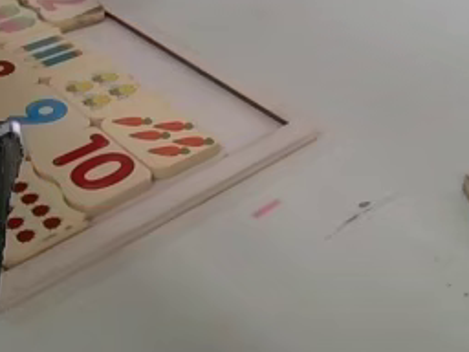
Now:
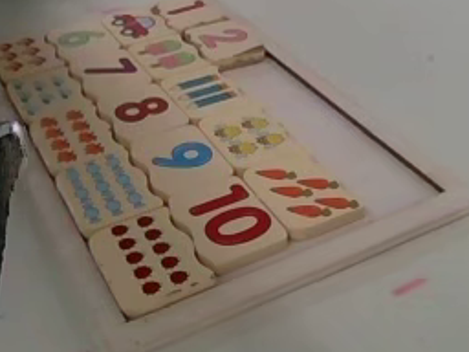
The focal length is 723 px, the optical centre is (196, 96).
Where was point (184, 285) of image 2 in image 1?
[58, 229]
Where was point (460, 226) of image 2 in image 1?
[305, 152]
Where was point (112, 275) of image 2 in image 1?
out of view
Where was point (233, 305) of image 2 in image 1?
[108, 243]
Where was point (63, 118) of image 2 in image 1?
out of view
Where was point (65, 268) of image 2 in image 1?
out of view
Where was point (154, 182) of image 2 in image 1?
hidden
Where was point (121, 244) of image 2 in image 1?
out of view
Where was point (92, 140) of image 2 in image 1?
out of view
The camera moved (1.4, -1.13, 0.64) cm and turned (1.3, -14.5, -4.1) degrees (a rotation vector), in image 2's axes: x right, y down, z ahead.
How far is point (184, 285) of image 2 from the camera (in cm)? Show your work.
Match in image 1: (58, 229)
Lens distortion: small
With the camera's turn undone = (58, 229) rotated by (-1.3, 14.5, 4.1) degrees = (233, 240)
Shift in x = 233 - 184 = 49 px
Pixels from centre = 233 - 196 = 37 px
Depth = (focal length * move right - pixels from centre * move ahead) / shift = (723 * 1.4 - 37 * 0.64) / 49 = (1012.2 - 23.68) / 49 = 988.52 / 49 = 20.2 cm
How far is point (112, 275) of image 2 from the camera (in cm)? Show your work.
Match in image 1: out of view, so can't triangulate
Depth ~ 21.2 cm
